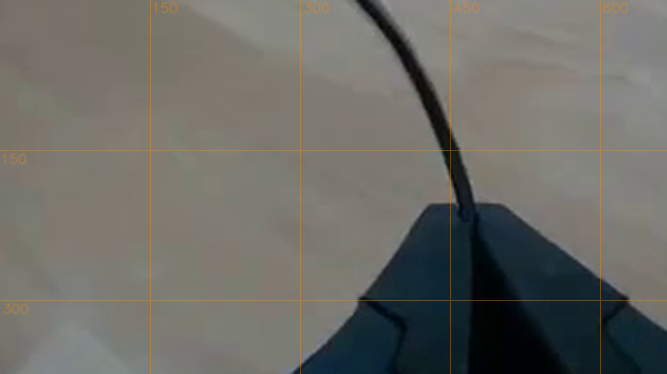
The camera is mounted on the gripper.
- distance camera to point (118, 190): 21 cm.
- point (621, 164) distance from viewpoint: 18 cm.
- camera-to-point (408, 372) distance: 6 cm.
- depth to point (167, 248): 20 cm.
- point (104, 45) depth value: 23 cm.
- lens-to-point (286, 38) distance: 22 cm.
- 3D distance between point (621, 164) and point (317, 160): 8 cm.
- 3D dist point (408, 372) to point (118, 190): 16 cm.
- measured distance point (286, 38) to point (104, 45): 6 cm.
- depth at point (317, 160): 20 cm.
